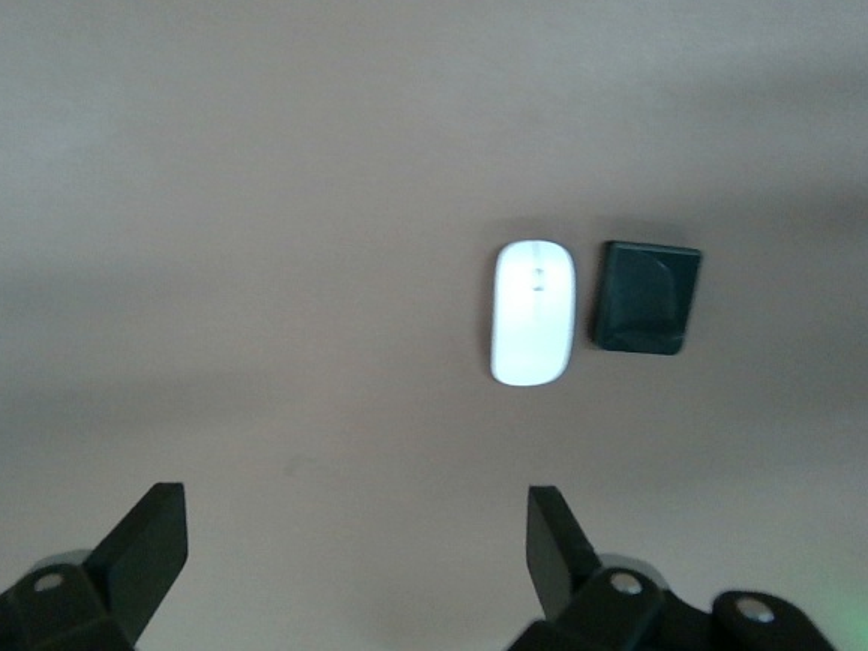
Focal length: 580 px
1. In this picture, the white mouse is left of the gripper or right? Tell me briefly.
Should be right.
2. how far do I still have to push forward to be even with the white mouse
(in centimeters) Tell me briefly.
Something like 26.1 cm.
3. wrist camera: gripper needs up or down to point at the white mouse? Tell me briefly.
Shift up.
